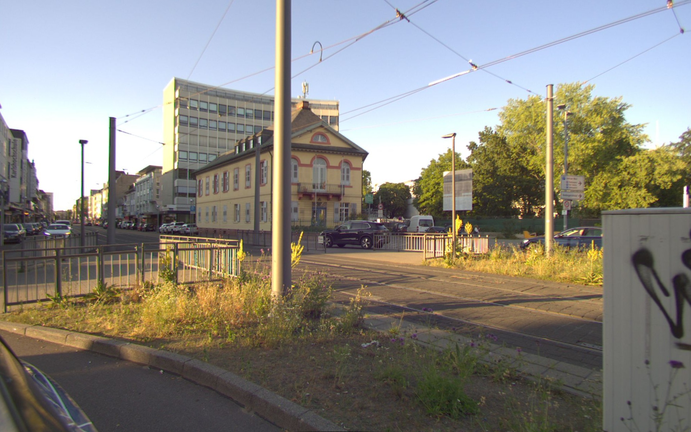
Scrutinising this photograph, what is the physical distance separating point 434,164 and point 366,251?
62732mm

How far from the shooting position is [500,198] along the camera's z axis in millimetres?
54742

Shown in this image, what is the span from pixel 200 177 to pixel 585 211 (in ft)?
184

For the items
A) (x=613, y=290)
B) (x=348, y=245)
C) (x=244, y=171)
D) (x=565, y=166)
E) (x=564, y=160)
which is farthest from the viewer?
(x=565, y=166)

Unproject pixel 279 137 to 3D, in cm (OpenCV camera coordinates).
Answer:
(-87, -108, 515)

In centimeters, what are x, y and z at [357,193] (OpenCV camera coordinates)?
(184, -222, 3820)

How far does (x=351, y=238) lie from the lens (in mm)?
21218

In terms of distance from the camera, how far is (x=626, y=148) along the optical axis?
5719 cm

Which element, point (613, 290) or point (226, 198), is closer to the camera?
point (613, 290)

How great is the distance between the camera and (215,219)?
48027mm

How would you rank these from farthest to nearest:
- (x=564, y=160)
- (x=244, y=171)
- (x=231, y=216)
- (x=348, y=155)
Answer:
(x=564, y=160) → (x=231, y=216) → (x=244, y=171) → (x=348, y=155)

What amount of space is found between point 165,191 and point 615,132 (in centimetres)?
7697

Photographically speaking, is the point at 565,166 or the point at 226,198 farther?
the point at 565,166

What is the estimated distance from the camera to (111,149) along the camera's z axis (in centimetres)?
1764

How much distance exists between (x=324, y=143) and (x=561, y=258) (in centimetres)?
2791

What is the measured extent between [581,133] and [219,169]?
54.3 meters

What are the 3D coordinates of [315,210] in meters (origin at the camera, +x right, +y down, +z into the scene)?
(-2.52, -0.47, 36.72)

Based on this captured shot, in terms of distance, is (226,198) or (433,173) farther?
(433,173)

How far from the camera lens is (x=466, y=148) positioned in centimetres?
6256

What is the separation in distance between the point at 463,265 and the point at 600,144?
47.4 metres

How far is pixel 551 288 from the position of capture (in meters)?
8.39

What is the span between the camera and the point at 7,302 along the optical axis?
650 cm

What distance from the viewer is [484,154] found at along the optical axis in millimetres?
63529
